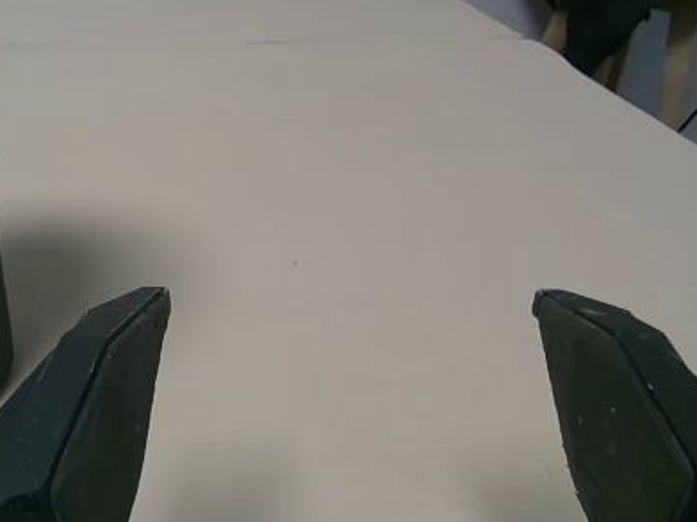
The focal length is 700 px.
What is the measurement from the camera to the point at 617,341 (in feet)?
0.33

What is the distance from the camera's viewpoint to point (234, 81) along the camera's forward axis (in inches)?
15.23

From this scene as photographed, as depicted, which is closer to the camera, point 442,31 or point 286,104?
point 286,104

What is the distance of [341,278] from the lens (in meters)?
0.24

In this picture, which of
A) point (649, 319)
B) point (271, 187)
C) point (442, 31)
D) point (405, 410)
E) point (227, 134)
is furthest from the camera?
point (442, 31)

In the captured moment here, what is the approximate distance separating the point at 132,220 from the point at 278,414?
110mm

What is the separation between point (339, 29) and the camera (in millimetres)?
491

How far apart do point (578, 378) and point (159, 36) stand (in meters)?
0.40

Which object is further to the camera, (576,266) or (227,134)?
(227,134)

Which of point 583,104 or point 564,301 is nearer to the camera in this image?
point 564,301

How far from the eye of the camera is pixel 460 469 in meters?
0.18

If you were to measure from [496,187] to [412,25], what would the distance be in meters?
0.25

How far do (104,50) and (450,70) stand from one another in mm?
212

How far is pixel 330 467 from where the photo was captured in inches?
6.87

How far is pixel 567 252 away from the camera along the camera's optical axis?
27.3 cm

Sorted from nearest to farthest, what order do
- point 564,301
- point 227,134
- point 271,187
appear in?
point 564,301, point 271,187, point 227,134

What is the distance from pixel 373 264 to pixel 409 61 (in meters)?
0.24

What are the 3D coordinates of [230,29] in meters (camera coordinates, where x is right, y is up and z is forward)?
(-0.079, 0.157, 0.467)

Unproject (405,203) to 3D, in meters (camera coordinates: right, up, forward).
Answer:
(0.023, 0.024, 0.291)

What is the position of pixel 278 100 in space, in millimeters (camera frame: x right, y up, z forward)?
(-37, 86, 371)

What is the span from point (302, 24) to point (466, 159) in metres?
0.22

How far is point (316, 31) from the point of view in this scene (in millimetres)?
481

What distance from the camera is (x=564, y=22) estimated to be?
1474 millimetres
